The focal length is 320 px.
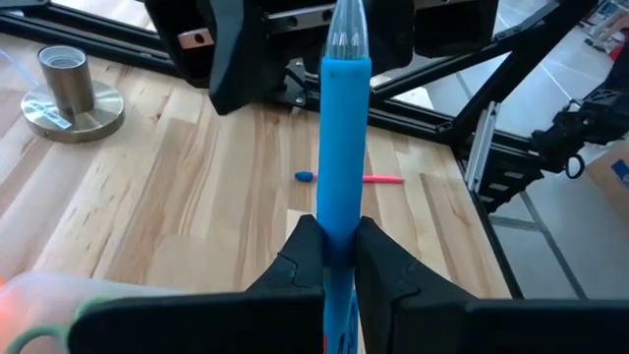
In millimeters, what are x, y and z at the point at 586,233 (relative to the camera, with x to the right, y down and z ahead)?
(1862, 370, 2173)

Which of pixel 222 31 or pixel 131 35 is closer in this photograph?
pixel 222 31

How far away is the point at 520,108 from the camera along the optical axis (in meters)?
3.015

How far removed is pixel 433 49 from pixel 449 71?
0.353m

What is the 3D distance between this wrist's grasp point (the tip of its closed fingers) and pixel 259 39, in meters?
0.117

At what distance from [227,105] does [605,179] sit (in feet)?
11.487

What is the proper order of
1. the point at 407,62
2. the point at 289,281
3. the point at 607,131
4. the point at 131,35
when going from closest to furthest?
the point at 289,281
the point at 407,62
the point at 131,35
the point at 607,131

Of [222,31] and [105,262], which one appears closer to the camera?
[222,31]

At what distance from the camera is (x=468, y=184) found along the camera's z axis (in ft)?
1.824

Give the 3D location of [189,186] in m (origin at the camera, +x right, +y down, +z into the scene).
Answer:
(-0.149, 0.008, 0.373)

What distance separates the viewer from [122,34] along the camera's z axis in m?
0.473

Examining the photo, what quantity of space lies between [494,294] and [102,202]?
0.487 m

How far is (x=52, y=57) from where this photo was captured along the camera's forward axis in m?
0.320

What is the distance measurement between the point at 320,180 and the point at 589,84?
15.844 ft

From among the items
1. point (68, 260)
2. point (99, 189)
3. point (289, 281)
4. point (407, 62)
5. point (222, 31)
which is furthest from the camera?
point (99, 189)

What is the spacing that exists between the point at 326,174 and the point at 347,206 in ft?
0.037

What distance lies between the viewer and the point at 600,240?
2.174 m

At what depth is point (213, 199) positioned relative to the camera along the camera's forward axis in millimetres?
373

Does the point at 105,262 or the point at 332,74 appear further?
the point at 105,262

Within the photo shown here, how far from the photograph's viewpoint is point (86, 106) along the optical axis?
0.363 metres

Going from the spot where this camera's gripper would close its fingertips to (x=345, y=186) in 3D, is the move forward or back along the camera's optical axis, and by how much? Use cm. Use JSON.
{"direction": "back", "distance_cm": 1.9}

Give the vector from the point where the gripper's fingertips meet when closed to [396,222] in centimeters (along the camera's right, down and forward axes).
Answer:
(10.2, 4.1, 33.6)

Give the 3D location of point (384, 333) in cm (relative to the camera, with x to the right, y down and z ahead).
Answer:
(1.5, 3.4, 6.9)

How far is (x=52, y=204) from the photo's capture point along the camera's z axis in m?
0.309

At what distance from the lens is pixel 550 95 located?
3442 millimetres

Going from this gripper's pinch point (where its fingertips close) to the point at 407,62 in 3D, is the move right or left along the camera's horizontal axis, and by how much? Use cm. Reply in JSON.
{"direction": "right", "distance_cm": 3.9}

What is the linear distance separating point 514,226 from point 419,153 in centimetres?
178.2
